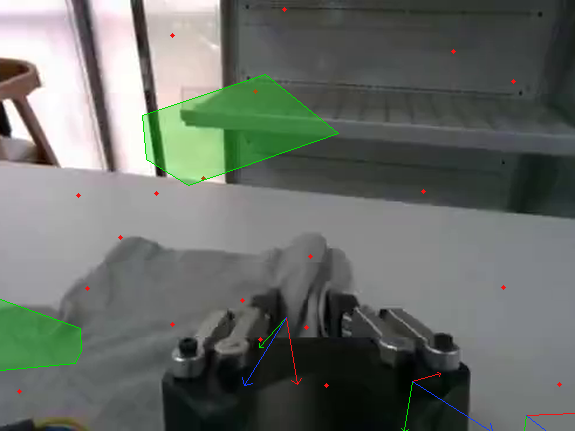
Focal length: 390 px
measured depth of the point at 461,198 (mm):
1202
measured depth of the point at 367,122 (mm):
841
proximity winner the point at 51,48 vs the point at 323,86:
point at 323,86
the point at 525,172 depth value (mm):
1111
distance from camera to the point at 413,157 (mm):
1179
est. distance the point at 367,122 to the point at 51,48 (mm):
1483
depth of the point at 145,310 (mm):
218
